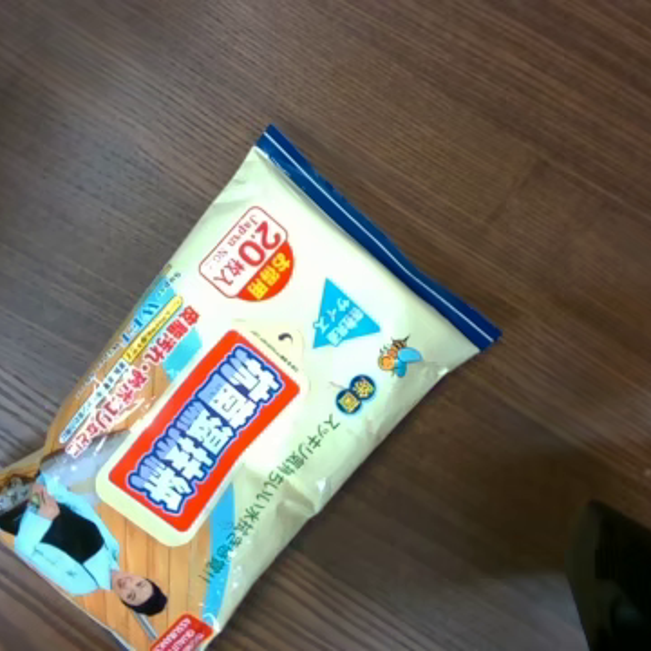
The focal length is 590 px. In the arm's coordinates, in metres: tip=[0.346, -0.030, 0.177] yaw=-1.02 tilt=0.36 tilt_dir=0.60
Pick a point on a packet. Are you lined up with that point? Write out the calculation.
Packet: pixel (288, 337)
Spot straight below the gripper: (281, 369)
Gap right in the picture ≈ 0.003 m
Gap up in the picture ≈ 0.013 m
Picture right, in the arm's axes = (cos(yaw), sin(yaw)) = (cos(-1.02), sin(-1.02)) = (0.523, -0.852)
Picture up, in the arm's axes = (-sin(yaw), cos(yaw)) = (0.852, 0.523)
Move = gap right × picture right + gap up × picture up = 0.003 × (0.523, -0.852) + 0.013 × (0.852, 0.523) = (0.013, 0.004) m
New position = tip + move = (0.346, -0.030) + (0.013, 0.004) = (0.359, -0.026) m
Length of the move = √(0.013² + 0.004²) = 0.014 m
Lined up (within 0.02 m)? 0.014 < 0.02, so yes
